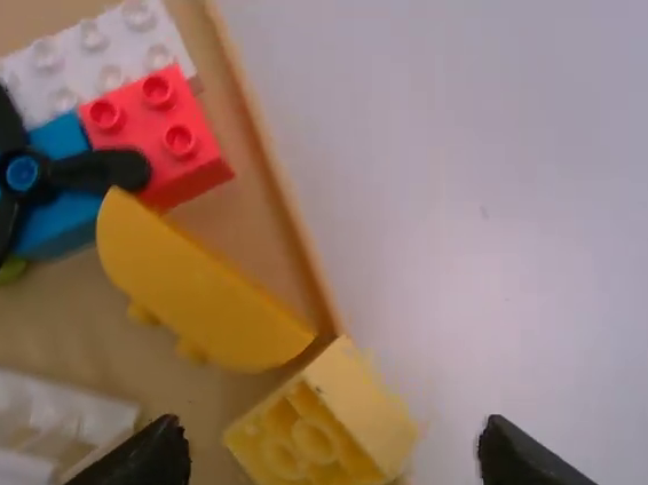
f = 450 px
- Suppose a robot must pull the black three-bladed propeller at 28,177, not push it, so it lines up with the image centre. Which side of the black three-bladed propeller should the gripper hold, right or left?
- right
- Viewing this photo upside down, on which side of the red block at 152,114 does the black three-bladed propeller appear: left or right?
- right
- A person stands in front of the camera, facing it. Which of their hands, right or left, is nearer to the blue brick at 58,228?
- right
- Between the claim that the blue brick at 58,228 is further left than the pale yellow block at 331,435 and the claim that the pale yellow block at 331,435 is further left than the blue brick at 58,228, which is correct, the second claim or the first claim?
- the first claim
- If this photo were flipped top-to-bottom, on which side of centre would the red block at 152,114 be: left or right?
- left
